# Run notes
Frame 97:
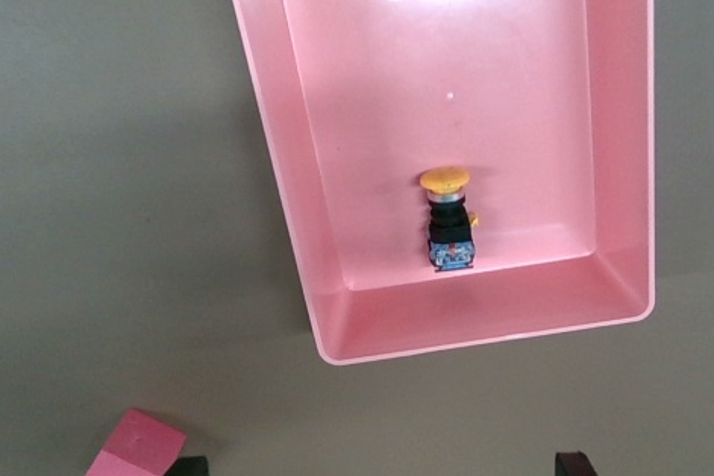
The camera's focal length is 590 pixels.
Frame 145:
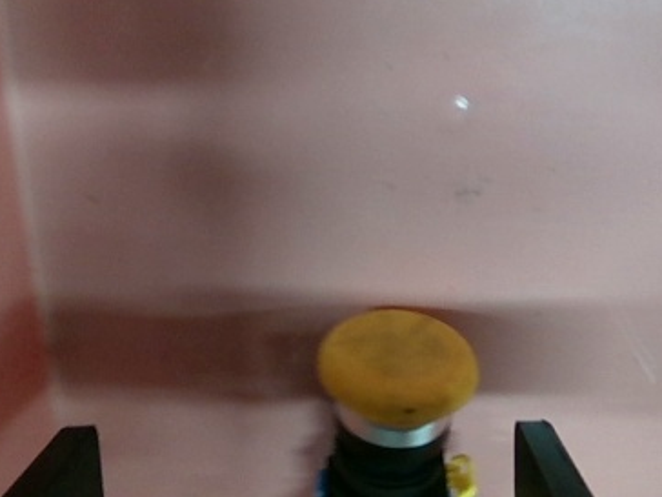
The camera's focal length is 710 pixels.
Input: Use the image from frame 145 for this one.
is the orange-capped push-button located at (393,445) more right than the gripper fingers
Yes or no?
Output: yes
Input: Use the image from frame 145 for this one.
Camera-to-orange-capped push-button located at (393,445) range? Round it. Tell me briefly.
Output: Approximately 7 in.
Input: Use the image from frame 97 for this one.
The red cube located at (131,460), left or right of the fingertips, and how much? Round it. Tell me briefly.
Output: Approximately 9 in to the left.
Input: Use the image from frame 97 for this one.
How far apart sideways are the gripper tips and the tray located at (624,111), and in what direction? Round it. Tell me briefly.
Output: That's 6 in to the right.
